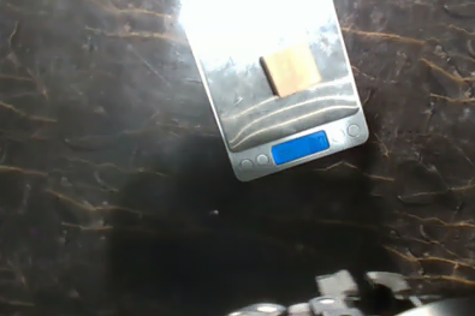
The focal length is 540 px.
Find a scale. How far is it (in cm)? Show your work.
Pixel: (266, 40)
Endpoints: (208, 98), (345, 54)
Size in the image = sqrt((345 - 208)^2 + (98 - 54)^2) = 144 px
True size: about 10.4 cm
Depth = focal length * true size / size in the image = 540 * 10.4 / 144 = 39.0 cm
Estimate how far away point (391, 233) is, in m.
0.43
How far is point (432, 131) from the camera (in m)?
0.42
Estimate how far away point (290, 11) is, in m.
0.39
